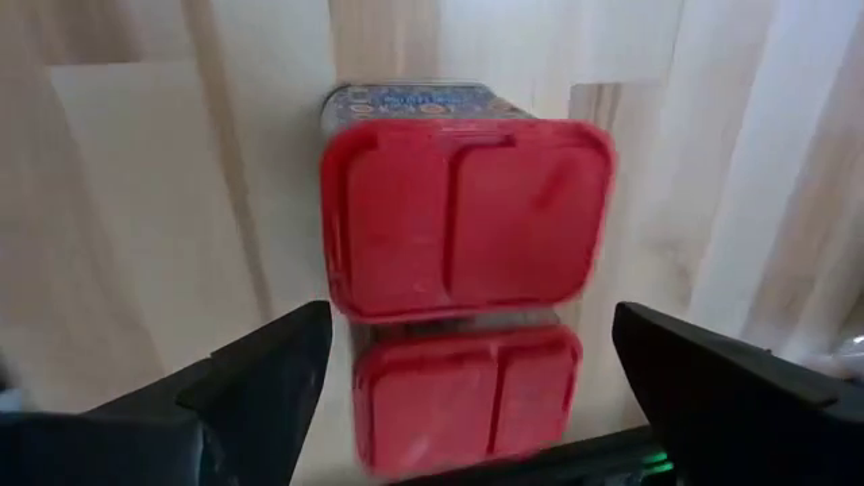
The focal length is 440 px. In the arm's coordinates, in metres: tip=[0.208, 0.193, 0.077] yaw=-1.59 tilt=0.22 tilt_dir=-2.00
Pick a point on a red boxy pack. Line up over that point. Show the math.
Red boxy pack: at (465, 222)
Spot straight below the gripper: (473, 311)
Error right in the picture ≈ -0.003 m
Error up in the picture ≈ 0.025 m
Picture right, in the arm's axes = (cos(yaw), sin(yaw)) = (cos(-1.59), sin(-1.59)) = (-0.019, -1.000)
Picture up, in the arm's axes = (-sin(yaw), cos(yaw)) = (1.000, -0.019)
Move = error right × picture right + error up × picture up = -0.003 × (-0.019, -1.000) + 0.025 × (1.000, -0.019) = (0.025, 0.003) m
New position = tip + move = (0.208, 0.193) + (0.025, 0.003) = (0.233, 0.196) m
Distance to move = √(0.025² + 0.003²) = 0.025 m
Lined up before the move (within 0.02 m)? 0.025 ≥ 0.02, so no
